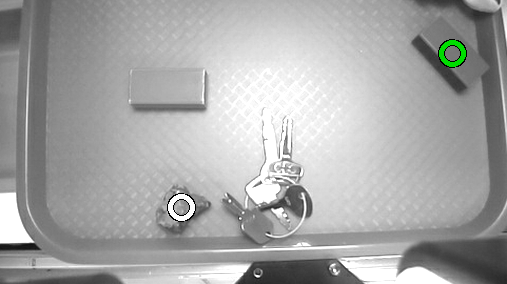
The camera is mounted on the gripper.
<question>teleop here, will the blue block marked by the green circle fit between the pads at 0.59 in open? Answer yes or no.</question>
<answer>No.</answer>
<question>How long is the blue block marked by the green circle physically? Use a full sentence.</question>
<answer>Measured end to end, the blue block marked by the green circle is approximately 2.5 in.</answer>
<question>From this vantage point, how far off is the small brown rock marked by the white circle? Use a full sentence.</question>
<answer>The camera depth at the small brown rock marked by the white circle is 10.1 in.</answer>
